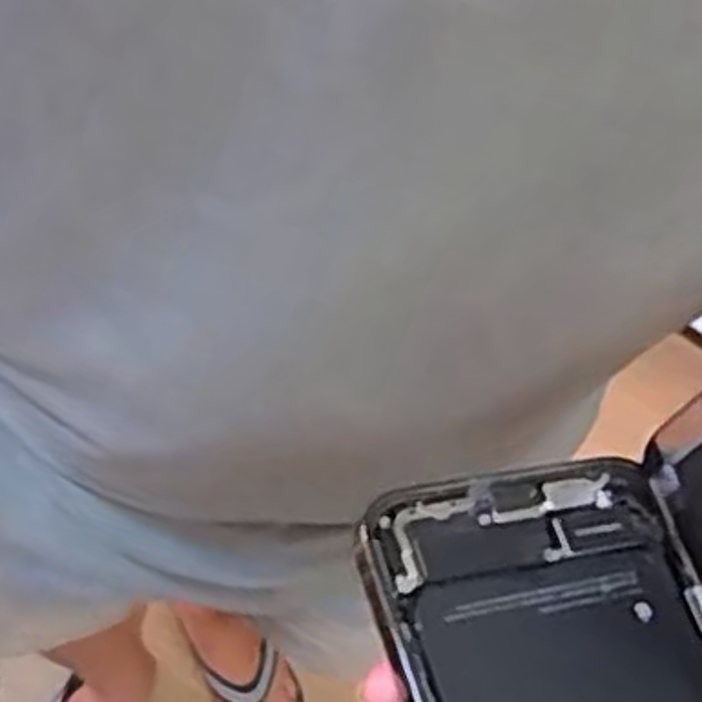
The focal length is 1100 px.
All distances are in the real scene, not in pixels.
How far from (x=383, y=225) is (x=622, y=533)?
0.292 feet

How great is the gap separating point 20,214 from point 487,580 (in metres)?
0.145

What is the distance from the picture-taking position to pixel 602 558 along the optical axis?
25.4cm

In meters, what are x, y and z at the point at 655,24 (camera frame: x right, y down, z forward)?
(0.053, -0.057, 0.220)

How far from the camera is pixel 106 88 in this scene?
0.236 meters

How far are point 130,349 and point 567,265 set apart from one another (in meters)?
0.121

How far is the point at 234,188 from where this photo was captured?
0.844ft

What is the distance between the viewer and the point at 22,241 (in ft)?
0.942

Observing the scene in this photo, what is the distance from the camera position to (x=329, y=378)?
1.051 ft

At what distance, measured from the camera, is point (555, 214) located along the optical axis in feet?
0.866

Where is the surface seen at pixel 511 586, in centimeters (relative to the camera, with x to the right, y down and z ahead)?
(3.5, 5.2, 24.4)

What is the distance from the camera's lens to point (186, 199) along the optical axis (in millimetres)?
262

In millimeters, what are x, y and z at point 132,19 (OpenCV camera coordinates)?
(-43, -63, 221)

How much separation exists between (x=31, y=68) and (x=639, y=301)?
159 millimetres

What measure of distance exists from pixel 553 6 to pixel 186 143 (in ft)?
0.261

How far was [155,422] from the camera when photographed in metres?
0.349

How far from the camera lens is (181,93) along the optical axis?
0.236m
